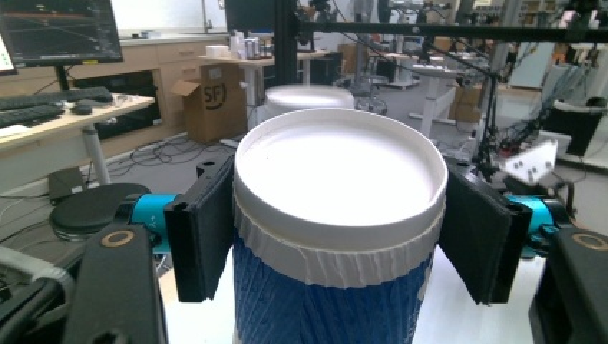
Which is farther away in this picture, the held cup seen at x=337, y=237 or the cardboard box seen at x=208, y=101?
the cardboard box
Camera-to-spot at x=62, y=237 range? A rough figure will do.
3 feet
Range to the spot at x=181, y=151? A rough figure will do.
8 feet
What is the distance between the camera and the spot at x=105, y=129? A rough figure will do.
8 feet
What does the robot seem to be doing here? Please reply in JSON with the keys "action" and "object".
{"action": "gripping", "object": "blue container with a white top"}
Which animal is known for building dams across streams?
Beavers are known for building dams across streams.
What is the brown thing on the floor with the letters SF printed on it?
It is a cardboard box.
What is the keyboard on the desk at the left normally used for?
Typing on a computer
